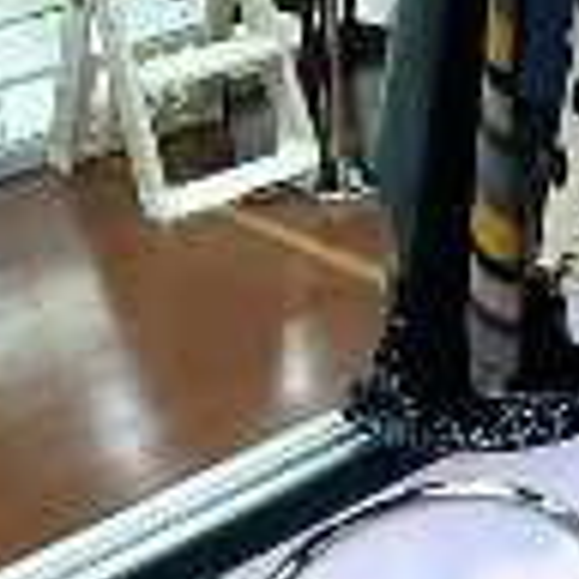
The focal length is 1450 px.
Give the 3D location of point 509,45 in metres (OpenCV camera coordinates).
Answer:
(0.141, -0.156, 0.952)

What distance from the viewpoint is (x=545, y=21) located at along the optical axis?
926mm

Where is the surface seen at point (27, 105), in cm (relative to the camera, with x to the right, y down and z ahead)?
(-66.4, -46.7, 367.6)

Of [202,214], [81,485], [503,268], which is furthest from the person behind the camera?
[202,214]

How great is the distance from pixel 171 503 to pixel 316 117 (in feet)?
8.201

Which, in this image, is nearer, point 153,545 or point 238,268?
point 153,545

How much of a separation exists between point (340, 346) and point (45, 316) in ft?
2.042

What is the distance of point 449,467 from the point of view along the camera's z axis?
3.649 ft

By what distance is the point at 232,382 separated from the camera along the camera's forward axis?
8.327 ft

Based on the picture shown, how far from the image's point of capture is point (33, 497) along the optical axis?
2.268 metres

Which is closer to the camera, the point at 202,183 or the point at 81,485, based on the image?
the point at 81,485

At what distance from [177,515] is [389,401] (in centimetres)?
19.2

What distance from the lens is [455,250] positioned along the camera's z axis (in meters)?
1.077

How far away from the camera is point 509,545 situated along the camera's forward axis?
1028 millimetres

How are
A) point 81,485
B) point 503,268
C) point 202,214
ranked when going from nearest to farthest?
point 503,268, point 81,485, point 202,214

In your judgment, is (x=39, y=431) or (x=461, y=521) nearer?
(x=461, y=521)

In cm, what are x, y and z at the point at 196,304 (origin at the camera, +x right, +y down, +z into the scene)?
(-18.3, 3.0, 283.8)

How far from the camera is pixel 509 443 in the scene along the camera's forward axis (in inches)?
43.40

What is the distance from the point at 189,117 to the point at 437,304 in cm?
260.1

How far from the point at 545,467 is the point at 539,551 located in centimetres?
10.2

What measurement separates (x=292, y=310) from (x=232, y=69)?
78.0 cm

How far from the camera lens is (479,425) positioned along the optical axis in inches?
43.57

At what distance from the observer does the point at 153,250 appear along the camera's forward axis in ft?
10.125
